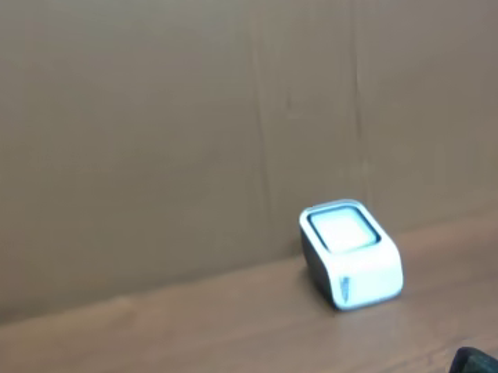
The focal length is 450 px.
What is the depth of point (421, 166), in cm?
67.3
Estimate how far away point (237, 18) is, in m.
0.580
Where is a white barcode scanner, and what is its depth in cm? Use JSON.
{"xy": [350, 252], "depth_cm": 53.2}
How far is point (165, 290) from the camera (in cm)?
66.1
